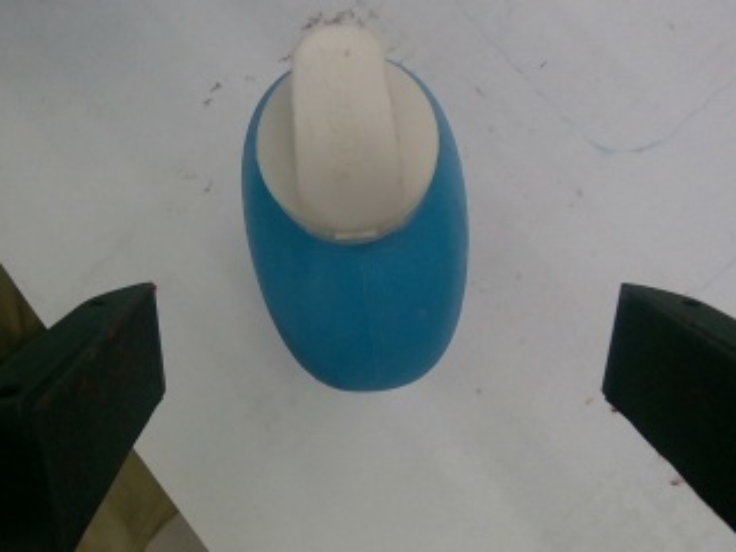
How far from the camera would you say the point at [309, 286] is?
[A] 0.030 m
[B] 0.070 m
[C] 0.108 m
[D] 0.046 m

C

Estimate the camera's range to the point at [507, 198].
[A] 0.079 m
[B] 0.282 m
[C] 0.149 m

B

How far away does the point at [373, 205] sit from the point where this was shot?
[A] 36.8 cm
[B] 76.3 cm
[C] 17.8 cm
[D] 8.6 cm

D

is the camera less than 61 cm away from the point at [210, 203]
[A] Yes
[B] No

A

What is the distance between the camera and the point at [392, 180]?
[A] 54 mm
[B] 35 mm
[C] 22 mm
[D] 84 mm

D

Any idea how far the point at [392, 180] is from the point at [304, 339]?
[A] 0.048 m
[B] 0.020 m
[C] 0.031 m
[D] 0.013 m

A

